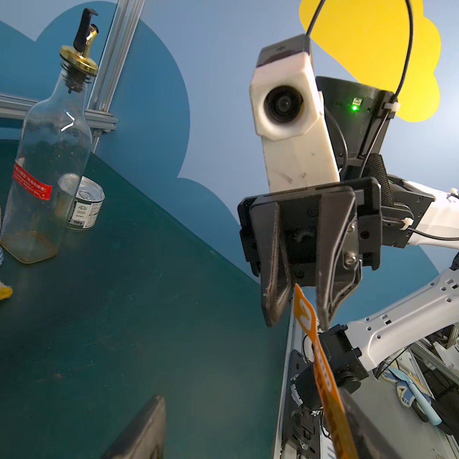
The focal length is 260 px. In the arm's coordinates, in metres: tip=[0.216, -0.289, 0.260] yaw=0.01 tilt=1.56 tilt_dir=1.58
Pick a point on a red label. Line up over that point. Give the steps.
Red label: pixel (37, 188)
Where the gripper would land: below the picture
Offset right in the picture ≈ -0.213 m
Offset up in the picture ≈ 0.235 m
Picture right, in the arm's axes = (cos(yaw), sin(yaw)) = (cos(0.01), sin(0.01)) = (1.000, 0.010)
Picture up, in the arm's axes = (-sin(yaw), cos(yaw)) = (-0.010, 1.000)
Move = offset right * picture right + offset up * picture up = -0.213 * (1.000, 0.010) + 0.235 * (-0.010, 1.000) = (-0.215, 0.233) m
Target = tip + move = (0.216, -0.289) + (-0.215, 0.233) = (0.001, -0.056) m
Length of the move = sqrt((-0.215)^2 + 0.233^2) = 0.317 m
Already lined up (within 0.02 m)? 0.317 >= 0.02, so no
